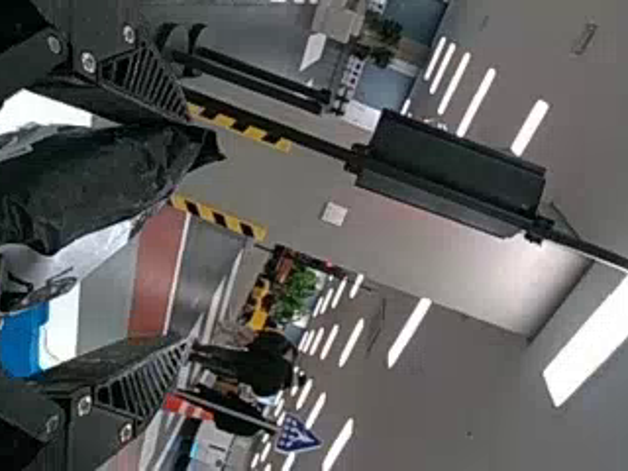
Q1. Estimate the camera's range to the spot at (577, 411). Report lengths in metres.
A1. about 2.12 meters

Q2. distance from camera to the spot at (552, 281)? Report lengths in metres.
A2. about 2.47 meters

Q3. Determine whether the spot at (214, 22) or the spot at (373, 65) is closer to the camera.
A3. the spot at (214, 22)

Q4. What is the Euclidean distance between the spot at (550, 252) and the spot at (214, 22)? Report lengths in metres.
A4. about 2.49 meters

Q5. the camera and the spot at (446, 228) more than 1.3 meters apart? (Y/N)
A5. Y

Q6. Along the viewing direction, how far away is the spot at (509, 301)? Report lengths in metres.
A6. about 2.57 meters

